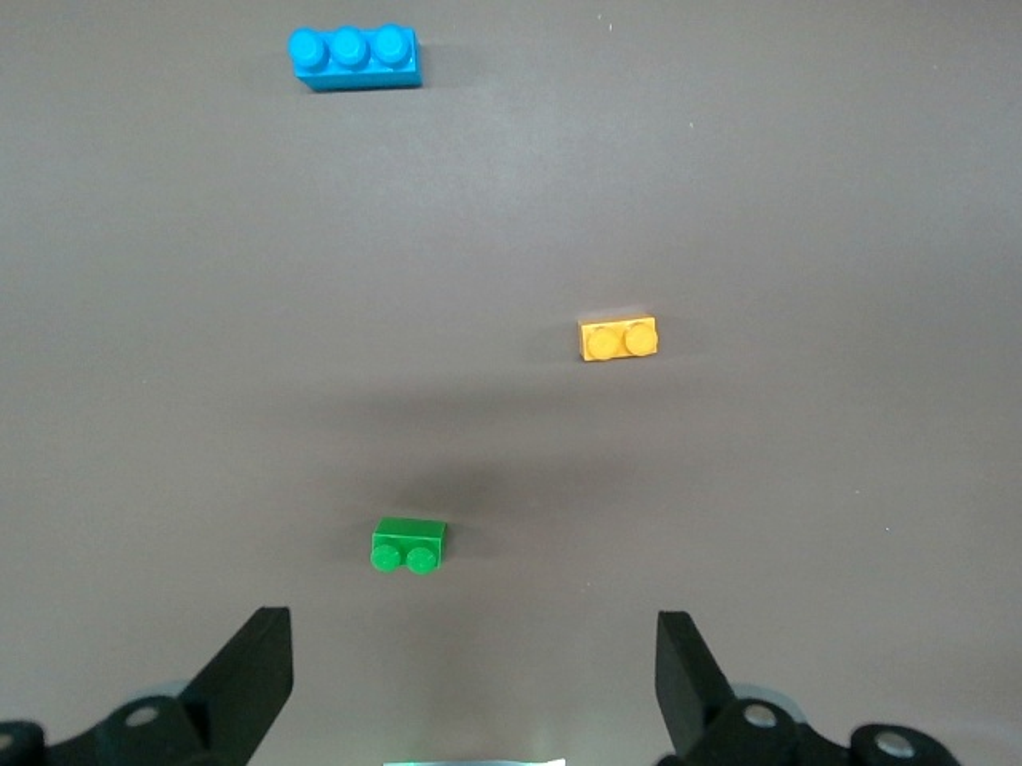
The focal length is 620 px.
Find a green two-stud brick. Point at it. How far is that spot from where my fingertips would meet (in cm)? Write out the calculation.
Where the fingertips would meet: at (477, 623), depth ≈ 16.4 cm
Green two-stud brick: at (411, 544), depth ≈ 56.7 cm
Forward = object depth − fingertip depth = 56.7 − 16.4 = 40.3 cm
Right of the fingertips ≈ -8.6 cm
Down from the fingertips ≈ 8.0 cm
Distance = √(forward² + right² + down²) = √(40.3² + (-8.6)² + 8.0²) = 42.0 cm
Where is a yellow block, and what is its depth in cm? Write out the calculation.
Pixel: (615, 339)
Edge pixels: (581, 342), (659, 336)
Size in pixels = √((659 − 581)² + (342 − 336)²) = 78 px
Actual size ≈ 6.5 cm
Distance = focal length × actual size / size in pixels = 620 × 6.5 / 78 = 51.7 cm
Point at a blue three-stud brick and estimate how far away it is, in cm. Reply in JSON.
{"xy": [355, 56], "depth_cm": 46.6}
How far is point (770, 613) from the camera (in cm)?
62.8
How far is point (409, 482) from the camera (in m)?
0.59
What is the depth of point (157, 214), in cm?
53.3
